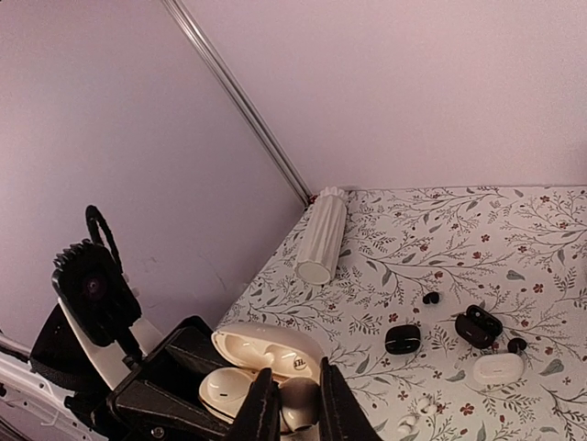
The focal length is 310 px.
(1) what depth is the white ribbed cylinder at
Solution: Roughly 0.590m.
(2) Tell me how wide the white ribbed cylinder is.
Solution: Roughly 0.075m.
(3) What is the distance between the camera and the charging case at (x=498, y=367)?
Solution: Roughly 0.293m.
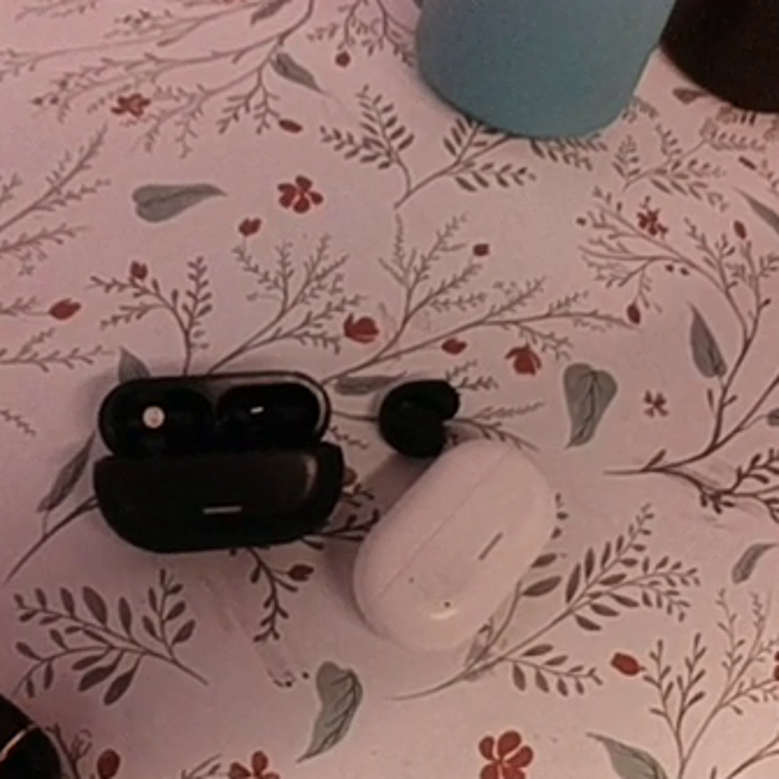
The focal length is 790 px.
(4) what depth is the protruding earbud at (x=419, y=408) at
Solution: Roughly 0.240m.
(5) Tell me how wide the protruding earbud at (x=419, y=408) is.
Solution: Roughly 0.023m.
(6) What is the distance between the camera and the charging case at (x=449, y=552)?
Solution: Roughly 0.205m.
